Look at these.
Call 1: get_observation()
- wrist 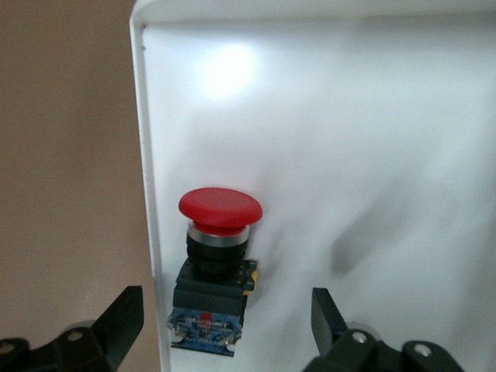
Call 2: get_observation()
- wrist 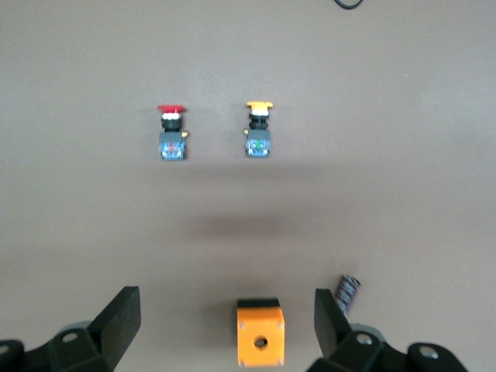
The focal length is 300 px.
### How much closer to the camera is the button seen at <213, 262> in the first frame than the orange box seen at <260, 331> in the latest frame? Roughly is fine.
283mm

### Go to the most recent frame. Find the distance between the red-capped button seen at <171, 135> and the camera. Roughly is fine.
Around 431mm

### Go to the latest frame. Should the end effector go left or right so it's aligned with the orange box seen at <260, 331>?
Right

